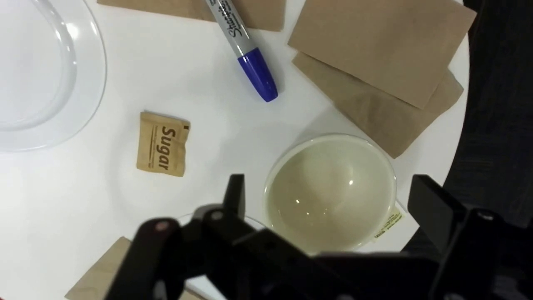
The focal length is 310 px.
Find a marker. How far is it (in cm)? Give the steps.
Pixel: (247, 51)
Opposite edges: (235, 52), (253, 42)
Span in pixels = √((253 − 235)² + (52 − 42)²) = 21 px
Real span ≈ 2.0 cm
Depth = focal length × real span / span in pixels = 310 × 2.0 / 21 = 29.5 cm
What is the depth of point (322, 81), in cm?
31.8
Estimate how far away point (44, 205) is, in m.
0.331
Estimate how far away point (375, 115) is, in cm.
33.8
